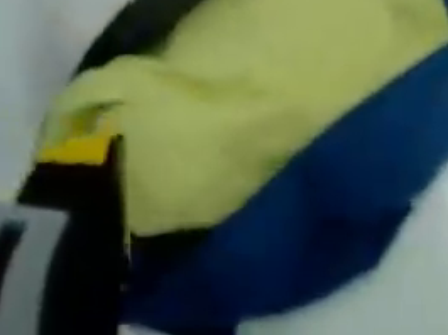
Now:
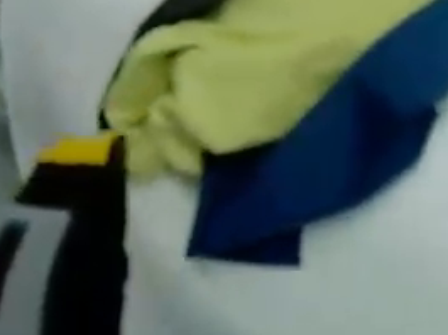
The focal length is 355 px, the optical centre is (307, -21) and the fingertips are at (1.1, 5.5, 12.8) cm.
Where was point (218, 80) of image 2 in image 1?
[157, 138]
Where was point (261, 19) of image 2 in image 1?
[217, 54]
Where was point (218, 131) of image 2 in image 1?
[149, 207]
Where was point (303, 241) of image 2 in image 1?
[239, 334]
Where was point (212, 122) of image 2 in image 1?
[142, 195]
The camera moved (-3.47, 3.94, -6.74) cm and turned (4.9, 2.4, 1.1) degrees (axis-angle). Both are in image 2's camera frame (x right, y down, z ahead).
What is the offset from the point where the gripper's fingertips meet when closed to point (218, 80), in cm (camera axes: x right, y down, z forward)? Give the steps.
Match in image 1: (157, 138)
Lens distortion: too large to triangulate
Depth by eye ≈ 20.8 cm
Right of the camera ≈ -5.5 cm
Down from the camera ≈ 6.2 cm
From the fingertips = (right, down, depth) − fingertips = (-5.5, 6.2, 20.8) − (1.1, 5.5, 12.8) = (-6.6, 0.7, 8.0) cm
Between the fingers? no
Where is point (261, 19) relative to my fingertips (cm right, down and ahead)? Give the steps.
Match in image 1: (217, 54)
Lens distortion: small
Without the rotation = (217, 54) rotated by (-4.9, -2.4, -1.1) degrees = (201, 89)
Shift in y = 89 − 19 = 70 px
Pixels from centre = 89 − (-21) = 110 px
Depth = (focal length × move down − pixels from centre × move ahead) ÷ shift = (355 × 3.94 − 110 × (-6.74)) ÷ 70 = (1398.7 − (-741.4)) ÷ 70 = 2140.1 ÷ 70 = 30.6 cm
Right of the camera = (x − centre x) × depth ÷ focal length = (261 − 307) × 30.6 ÷ 355 = -4.0 cm
Down from the camera = (y − centre y) × depth ÷ focal length = (19 − (-21)) × 30.6 ÷ 355 = 3.4 cm
From the fingertips = (right, down, depth) − fingertips = (-4.0, 3.4, 30.6) − (1.1, 5.5, 12.8) = (-5.1, -2.1, 17.8) cm
Between the fingers? no
